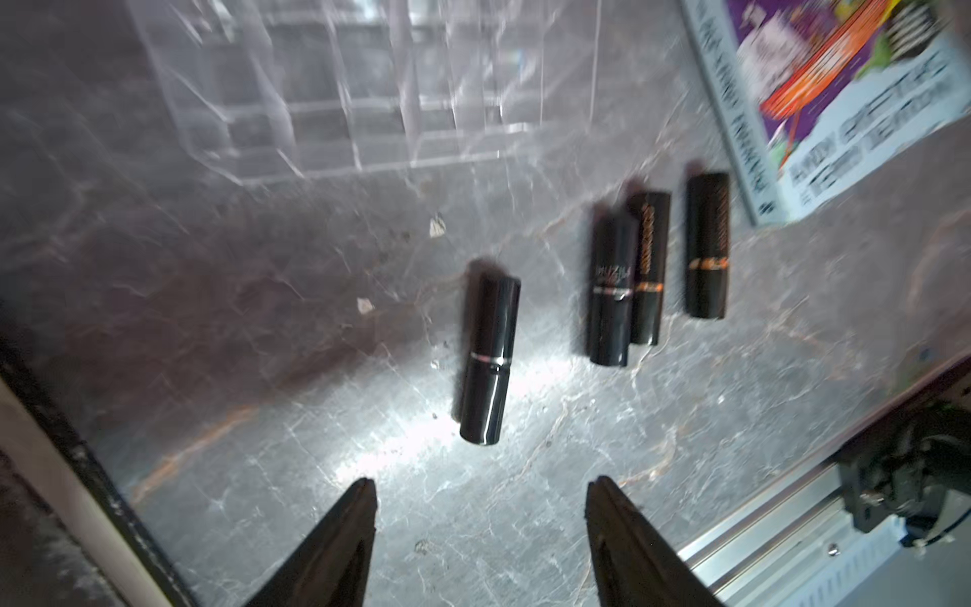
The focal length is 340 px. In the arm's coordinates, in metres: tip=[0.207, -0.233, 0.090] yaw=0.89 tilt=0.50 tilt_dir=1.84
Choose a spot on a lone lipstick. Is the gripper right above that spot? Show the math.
Lone lipstick: at (488, 363)
Going straight down, the gripper lands at: (433, 398)
Gap right in the picture ~ 0.023 m
Gap up in the picture ~ 0.020 m
Picture right, in the arm's axes = (cos(yaw), sin(yaw)) = (cos(0.89), sin(0.89)) = (0.629, 0.777)
Picture up, in the arm's axes = (-sin(yaw), cos(yaw)) = (-0.777, 0.629)
Move = gap right * picture right + gap up * picture up = 0.023 * (0.629, 0.777) + 0.020 * (-0.777, 0.629) = (-0.001, 0.030) m
New position = tip + move = (0.207, -0.233) + (-0.001, 0.030) = (0.206, -0.203) m
Length of the move = sqrt((-0.001)**2 + 0.030**2) = 0.030 m
Lined up (within 0.02 m)? 0.030 >= 0.02, so no
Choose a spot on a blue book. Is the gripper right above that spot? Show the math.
Blue book: at (841, 104)
Going straight down, the gripper lands at: (433, 398)
Gap right in the picture ~ 0.239 m
Gap up in the picture ~ 0.151 m
Picture right, in the arm's axes = (cos(yaw), sin(yaw)) = (cos(0.89), sin(0.89)) = (0.629, 0.777)
Picture up, in the arm's axes = (-sin(yaw), cos(yaw)) = (-0.777, 0.629)
Move = gap right * picture right + gap up * picture up = 0.239 * (0.629, 0.777) + 0.151 * (-0.777, 0.629) = (0.033, 0.281) m
New position = tip + move = (0.207, -0.233) + (0.033, 0.281) = (0.240, 0.048) m
Length of the move = sqrt(0.033**2 + 0.281**2) = 0.283 m
Lined up (within 0.02 m)? 0.283 >= 0.02, so no
